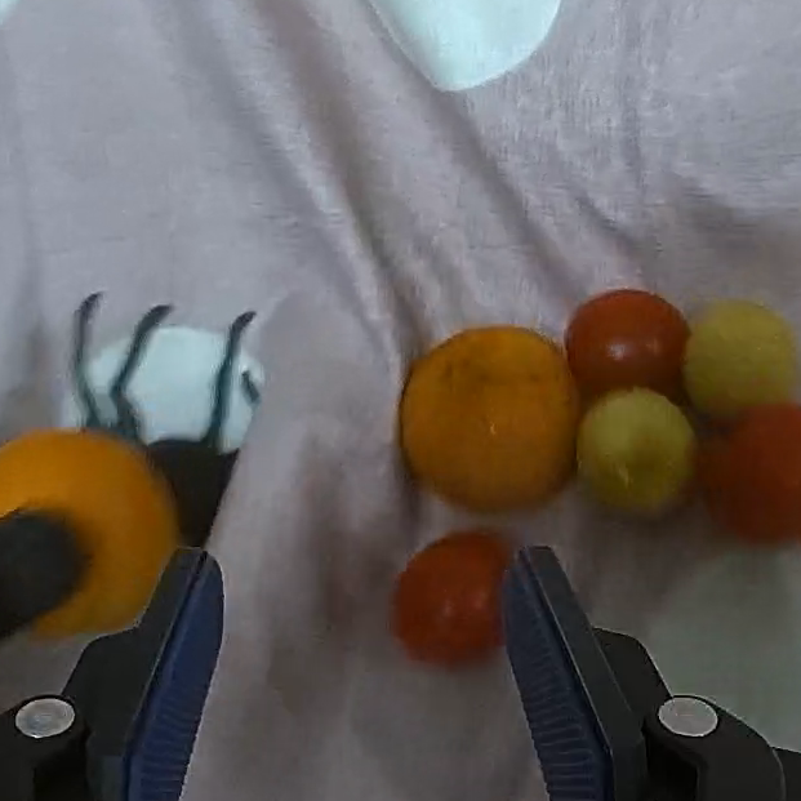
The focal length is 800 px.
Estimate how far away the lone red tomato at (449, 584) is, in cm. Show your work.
Actual size ≈ 2.9 cm
Edge pixels: (442, 667), (455, 532)
Apparent size = sqrt((455 - 442)^2 + (667 - 532)^2) = 136 px
Distance from the camera = focal length * actual size / apparent size = 800 * 2.9 / 136 = 17.1 cm
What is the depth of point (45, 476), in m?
0.14
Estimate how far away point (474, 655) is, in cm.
15.7
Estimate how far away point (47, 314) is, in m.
0.22
